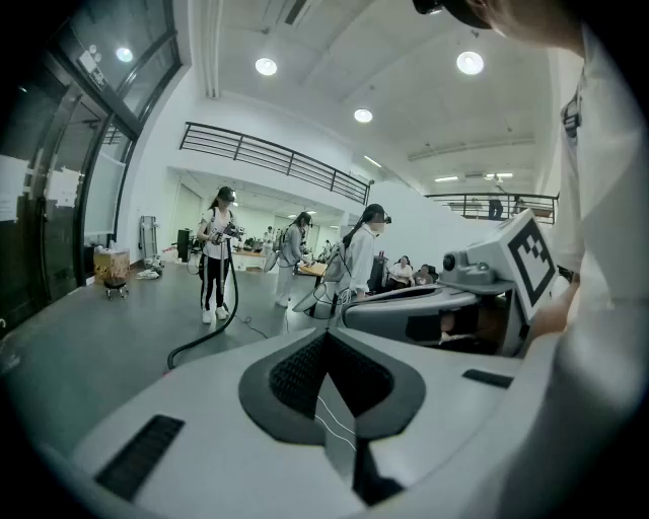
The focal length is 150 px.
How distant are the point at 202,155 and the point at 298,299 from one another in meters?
4.149

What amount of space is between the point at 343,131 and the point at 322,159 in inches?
56.98

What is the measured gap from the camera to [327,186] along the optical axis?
16.205ft

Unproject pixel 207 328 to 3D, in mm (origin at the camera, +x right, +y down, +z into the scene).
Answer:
(-1342, 820, 1378)

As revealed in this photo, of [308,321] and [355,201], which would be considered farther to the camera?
[355,201]

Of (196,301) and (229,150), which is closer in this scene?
(196,301)

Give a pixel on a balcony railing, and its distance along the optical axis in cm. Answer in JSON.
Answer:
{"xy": [273, 156], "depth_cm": 371.7}

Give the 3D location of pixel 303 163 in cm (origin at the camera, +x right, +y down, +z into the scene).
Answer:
(-68.8, -280.5, 419.4)

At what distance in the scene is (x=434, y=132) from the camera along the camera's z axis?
3978 mm

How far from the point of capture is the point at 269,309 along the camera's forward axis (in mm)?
2270

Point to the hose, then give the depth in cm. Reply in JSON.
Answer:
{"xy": [202, 340], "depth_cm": 118.1}

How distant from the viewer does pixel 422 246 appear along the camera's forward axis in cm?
388.2

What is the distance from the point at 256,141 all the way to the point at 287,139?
38.87 inches

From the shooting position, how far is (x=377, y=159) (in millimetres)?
5994

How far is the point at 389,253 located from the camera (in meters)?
4.578

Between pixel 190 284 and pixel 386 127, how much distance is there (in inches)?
284.69

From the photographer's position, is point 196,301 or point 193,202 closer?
point 196,301

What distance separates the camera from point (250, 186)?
12.634ft

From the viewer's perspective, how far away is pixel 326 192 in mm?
4814
